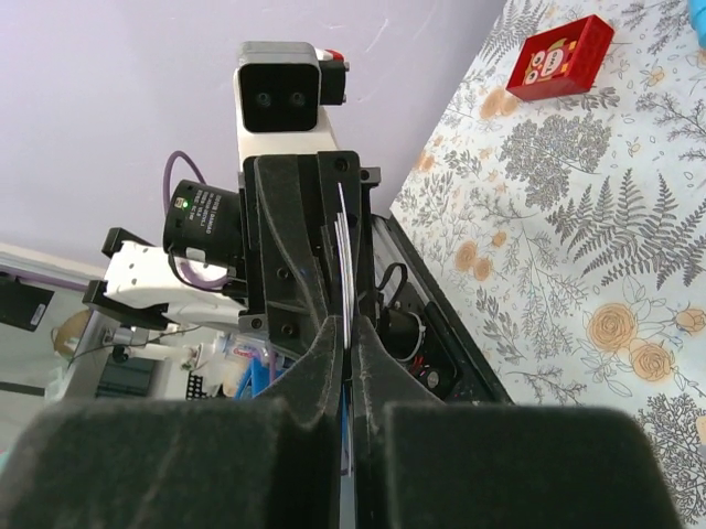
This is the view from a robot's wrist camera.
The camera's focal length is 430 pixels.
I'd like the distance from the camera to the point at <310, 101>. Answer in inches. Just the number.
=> 9.2
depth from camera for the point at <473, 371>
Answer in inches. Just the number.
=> 18.5
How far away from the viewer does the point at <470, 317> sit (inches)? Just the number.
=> 19.6
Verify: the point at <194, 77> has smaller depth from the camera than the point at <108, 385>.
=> yep
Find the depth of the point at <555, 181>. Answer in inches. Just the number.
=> 17.5
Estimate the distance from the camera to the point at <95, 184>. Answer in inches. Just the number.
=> 26.8
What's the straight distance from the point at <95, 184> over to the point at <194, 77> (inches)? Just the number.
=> 9.3
